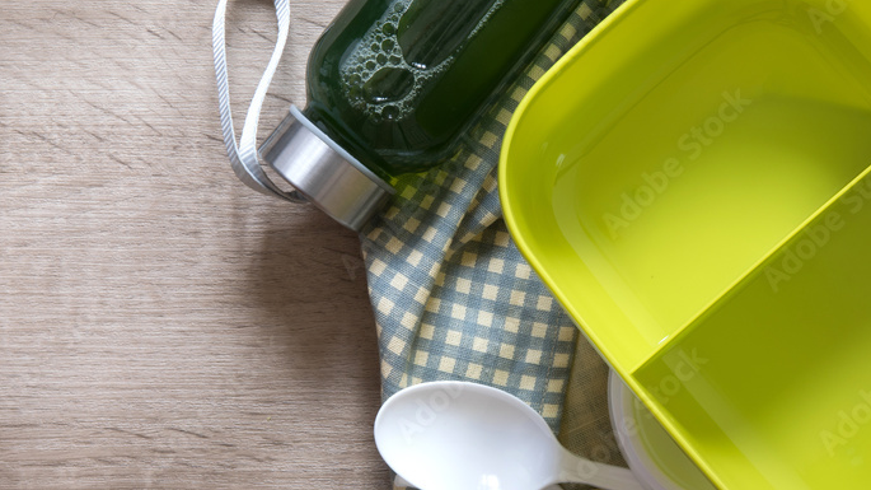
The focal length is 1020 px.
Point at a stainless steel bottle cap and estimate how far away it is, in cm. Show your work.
Position in the image: (324, 171)
Edge pixels: (272, 130), (377, 210)
Apparent size = √((377 - 272)² + (210 - 130)²) = 132 px
Actual size ≈ 4.4 cm
Distance from the camera = focal length · actual size / apparent size = 1020 · 4.4 / 132 = 34.0 cm
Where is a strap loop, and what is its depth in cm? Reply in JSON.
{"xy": [252, 115], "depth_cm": 35.0}
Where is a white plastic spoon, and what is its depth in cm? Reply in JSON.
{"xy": [483, 447], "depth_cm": 34.6}
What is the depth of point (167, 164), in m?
0.371
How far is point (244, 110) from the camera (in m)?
0.370
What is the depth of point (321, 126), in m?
0.348
